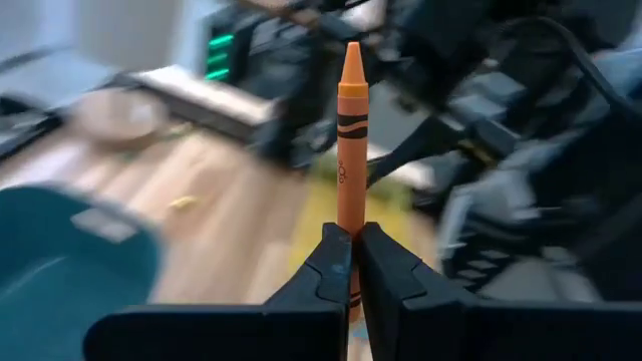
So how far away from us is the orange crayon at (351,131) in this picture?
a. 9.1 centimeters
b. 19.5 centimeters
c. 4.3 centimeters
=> a
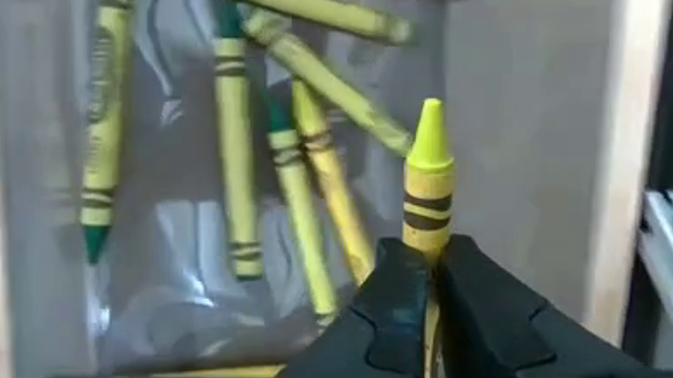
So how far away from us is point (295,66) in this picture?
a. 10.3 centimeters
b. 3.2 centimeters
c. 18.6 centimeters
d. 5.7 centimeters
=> c
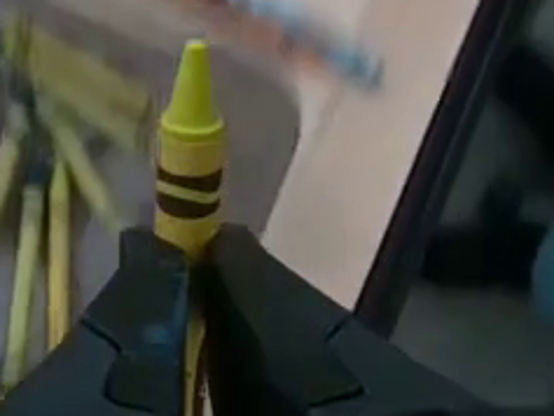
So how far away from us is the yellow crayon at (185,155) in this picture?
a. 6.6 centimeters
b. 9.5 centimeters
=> b
